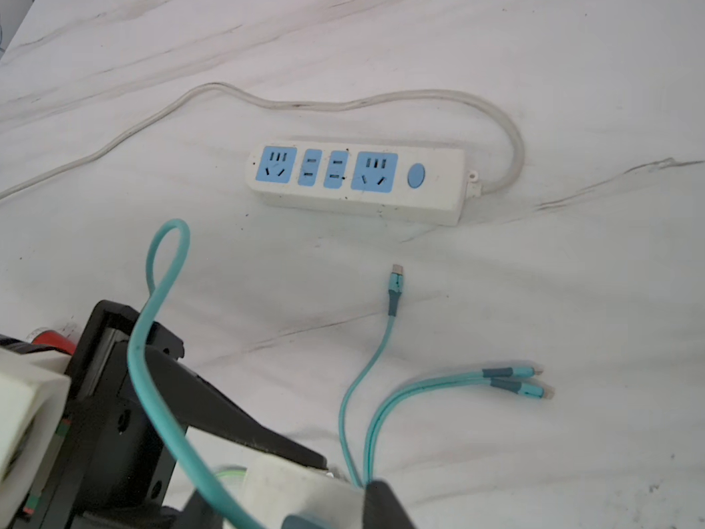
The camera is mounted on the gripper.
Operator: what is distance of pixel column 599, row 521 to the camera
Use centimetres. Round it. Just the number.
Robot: 30
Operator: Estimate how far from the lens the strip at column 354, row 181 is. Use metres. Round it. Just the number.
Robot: 0.38
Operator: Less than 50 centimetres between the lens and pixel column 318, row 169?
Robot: Yes
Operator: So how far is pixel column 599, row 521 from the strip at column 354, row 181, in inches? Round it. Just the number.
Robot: 11
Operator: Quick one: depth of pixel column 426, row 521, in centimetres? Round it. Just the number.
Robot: 32
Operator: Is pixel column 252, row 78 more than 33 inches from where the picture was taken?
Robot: No
